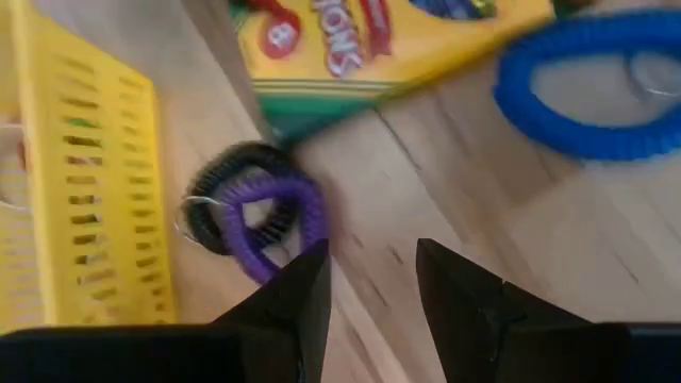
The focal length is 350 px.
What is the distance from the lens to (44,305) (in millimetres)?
109

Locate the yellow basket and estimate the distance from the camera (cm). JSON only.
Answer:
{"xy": [80, 181], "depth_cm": 12.3}

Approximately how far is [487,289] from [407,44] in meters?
0.087

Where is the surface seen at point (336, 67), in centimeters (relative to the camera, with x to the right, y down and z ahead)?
(-0.4, -4.5, 12.6)

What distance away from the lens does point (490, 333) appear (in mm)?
63

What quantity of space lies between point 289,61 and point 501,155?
84 millimetres

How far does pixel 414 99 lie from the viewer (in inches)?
5.00

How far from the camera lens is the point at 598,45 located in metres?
0.102

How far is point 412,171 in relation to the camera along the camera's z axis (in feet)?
0.421

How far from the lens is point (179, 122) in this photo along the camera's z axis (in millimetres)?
169

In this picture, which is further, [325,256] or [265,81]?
[265,81]

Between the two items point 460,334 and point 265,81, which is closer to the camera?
point 460,334

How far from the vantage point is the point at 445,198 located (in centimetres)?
12.4

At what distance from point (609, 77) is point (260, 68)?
11.9 cm

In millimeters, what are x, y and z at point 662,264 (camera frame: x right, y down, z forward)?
(94, 22, 102)

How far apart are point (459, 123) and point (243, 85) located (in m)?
0.095

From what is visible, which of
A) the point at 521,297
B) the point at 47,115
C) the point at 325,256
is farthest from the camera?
the point at 47,115

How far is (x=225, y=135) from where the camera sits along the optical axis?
15.9 cm
